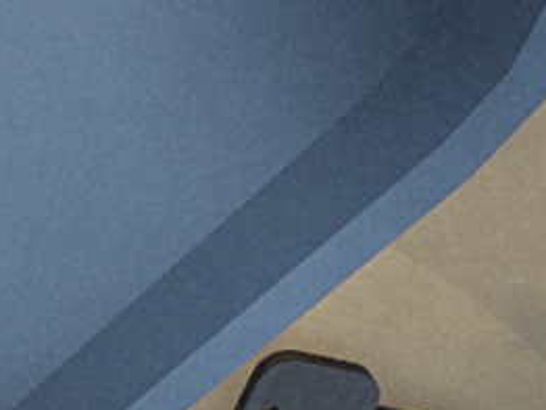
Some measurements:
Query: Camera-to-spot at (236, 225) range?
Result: 0.118 m
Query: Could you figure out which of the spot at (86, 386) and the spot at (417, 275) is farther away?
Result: The spot at (417, 275)
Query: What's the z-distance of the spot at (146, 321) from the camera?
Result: 0.117 m
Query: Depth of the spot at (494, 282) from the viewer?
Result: 0.145 m
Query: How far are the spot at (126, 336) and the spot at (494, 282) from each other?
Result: 0.066 m
